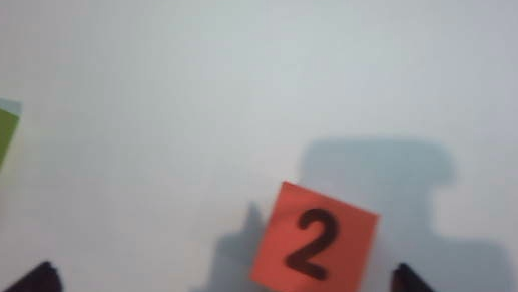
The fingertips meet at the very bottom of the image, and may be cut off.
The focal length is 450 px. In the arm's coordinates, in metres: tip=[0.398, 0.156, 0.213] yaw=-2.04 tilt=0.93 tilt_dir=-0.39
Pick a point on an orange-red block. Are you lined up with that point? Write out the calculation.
Orange-red block: pixel (315, 247)
Where the gripper would land, going straight down: (282, 282)
Error right in the image ≈ 0.016 m
Error up in the image ≈ 0.016 m
Image right, in the arm's axes = (cos(yaw), sin(yaw)) = (cos(-2.04), sin(-2.04)) = (-0.452, -0.892)
Image up, in the arm's axes = (-sin(yaw), cos(yaw)) = (0.892, -0.452)
Move = error right × image right + error up × image up = 0.016 × (-0.452, -0.892) + 0.016 × (0.892, -0.452) = (0.007, -0.022) m
Goal = tip + move = (0.398, 0.156) + (0.007, -0.022) = (0.405, 0.134) m
Length of the move = √(0.007² + (-0.022)²) = 0.023 m
Lined up (within 0.02 m)? 0.023 ≥ 0.02, so no
